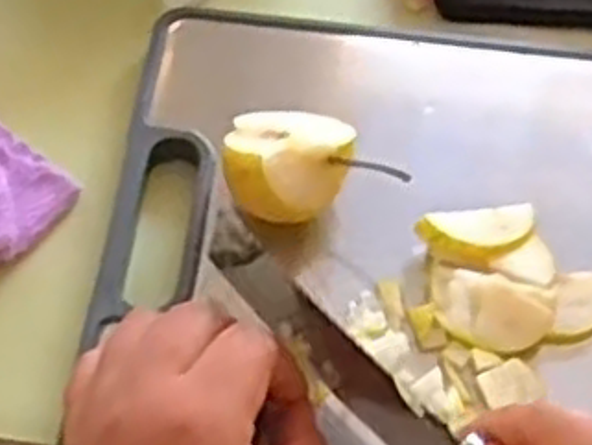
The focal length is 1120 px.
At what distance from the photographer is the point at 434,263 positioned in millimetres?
449

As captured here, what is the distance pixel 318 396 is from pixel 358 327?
0.03 metres

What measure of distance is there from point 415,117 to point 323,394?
0.14 meters

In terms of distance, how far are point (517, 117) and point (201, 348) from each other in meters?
0.20

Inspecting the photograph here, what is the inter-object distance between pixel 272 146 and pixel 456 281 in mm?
89

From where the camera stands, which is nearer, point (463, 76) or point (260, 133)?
point (260, 133)

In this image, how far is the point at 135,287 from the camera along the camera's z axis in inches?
17.52

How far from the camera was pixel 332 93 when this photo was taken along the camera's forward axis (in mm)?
499

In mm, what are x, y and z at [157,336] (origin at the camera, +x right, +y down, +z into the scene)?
(-47, 38, 374)

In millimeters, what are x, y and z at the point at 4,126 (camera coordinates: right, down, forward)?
(-130, -43, 491)

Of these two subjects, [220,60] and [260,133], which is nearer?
[260,133]

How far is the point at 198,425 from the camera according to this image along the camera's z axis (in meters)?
0.34

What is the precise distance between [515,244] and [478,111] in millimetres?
76

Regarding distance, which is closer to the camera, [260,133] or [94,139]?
[260,133]

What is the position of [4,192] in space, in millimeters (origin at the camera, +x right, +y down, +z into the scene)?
(-121, -12, 460)

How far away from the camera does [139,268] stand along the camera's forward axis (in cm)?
45.1

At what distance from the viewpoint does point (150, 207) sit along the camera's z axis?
1.541ft

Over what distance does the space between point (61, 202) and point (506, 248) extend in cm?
18.6

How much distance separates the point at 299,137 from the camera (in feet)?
1.47

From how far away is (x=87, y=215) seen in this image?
1.571 ft

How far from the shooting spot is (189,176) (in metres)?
0.48
